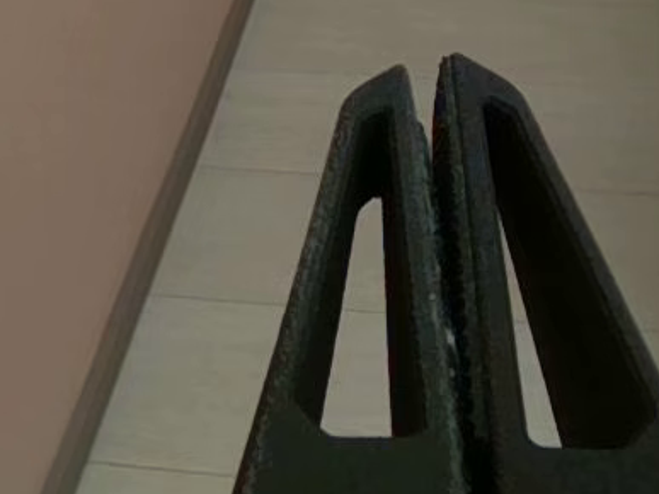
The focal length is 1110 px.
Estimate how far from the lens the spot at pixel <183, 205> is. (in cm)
roughly 118.8 cm

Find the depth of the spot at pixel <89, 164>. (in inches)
roughly 36.3 in

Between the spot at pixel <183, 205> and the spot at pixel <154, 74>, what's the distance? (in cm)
roughly 16.5 cm

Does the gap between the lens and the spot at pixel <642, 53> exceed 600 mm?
yes

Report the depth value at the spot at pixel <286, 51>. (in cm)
roughly 140.5 cm

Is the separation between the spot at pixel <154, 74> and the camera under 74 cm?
no

